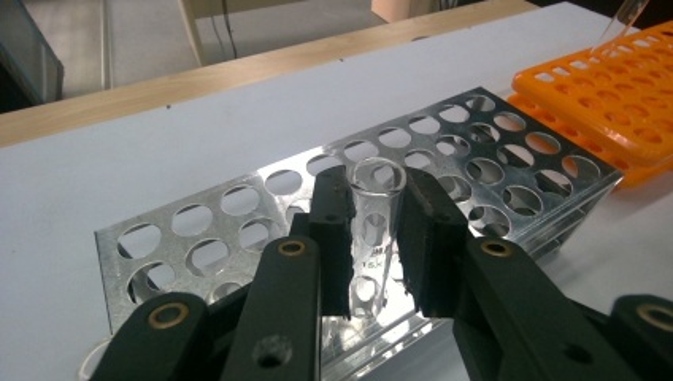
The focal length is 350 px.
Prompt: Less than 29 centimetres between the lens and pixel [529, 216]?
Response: yep

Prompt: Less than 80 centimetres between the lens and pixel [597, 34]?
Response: yep

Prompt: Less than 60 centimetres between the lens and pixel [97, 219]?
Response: yep

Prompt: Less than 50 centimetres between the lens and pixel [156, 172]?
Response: yep

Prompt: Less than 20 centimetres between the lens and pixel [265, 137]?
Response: nope

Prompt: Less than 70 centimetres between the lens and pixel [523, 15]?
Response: yep

